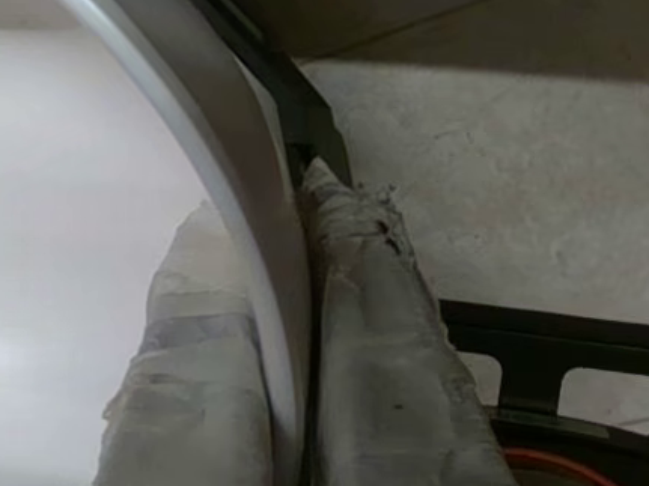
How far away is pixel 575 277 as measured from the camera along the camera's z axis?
0.705 metres

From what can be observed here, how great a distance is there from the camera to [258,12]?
67.8 cm

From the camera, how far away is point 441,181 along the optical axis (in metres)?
0.697

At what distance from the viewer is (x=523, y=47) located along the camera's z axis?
0.659m

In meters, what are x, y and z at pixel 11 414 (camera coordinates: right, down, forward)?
(-0.053, 0.029, 0.157)

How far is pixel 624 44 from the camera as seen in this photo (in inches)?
25.55

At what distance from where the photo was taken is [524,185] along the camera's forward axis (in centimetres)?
68.9

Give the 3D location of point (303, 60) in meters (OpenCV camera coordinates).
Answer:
(-0.017, -0.126, 0.683)

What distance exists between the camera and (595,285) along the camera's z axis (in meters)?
0.704

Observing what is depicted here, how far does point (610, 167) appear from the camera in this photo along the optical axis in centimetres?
67.5

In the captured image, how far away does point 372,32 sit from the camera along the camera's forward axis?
670mm
